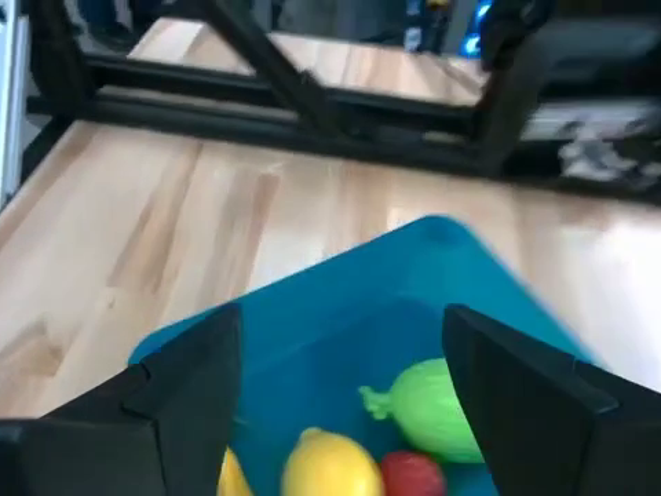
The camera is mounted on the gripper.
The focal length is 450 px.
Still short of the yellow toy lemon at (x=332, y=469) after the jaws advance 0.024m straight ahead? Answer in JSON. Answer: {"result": true}
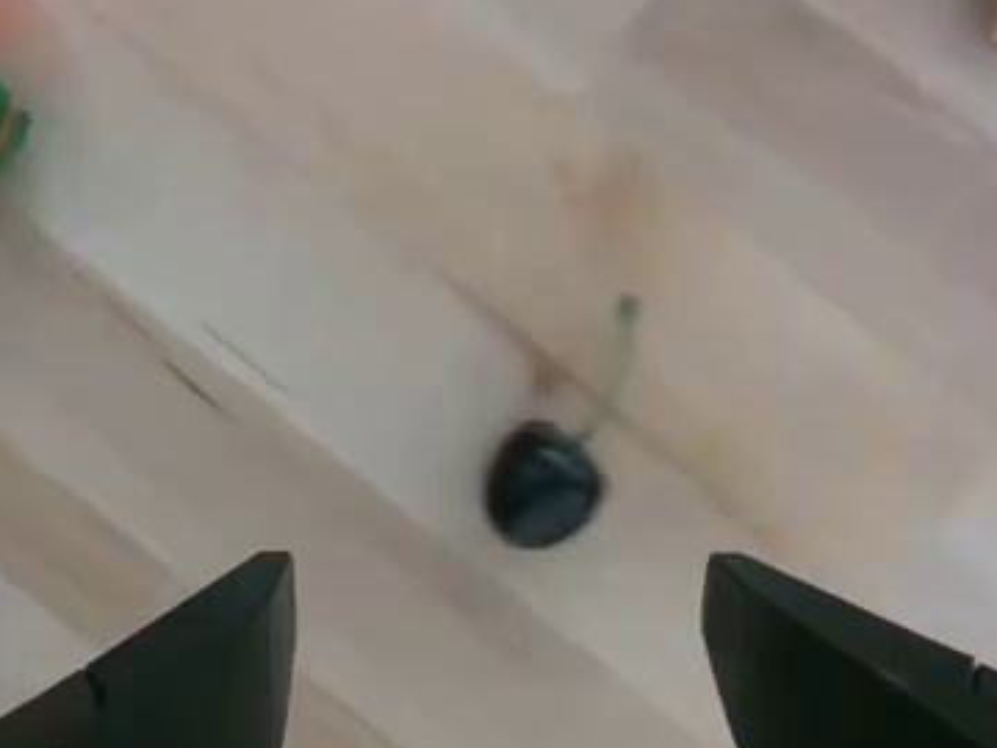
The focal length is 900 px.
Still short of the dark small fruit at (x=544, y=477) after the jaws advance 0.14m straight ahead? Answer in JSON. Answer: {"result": false}
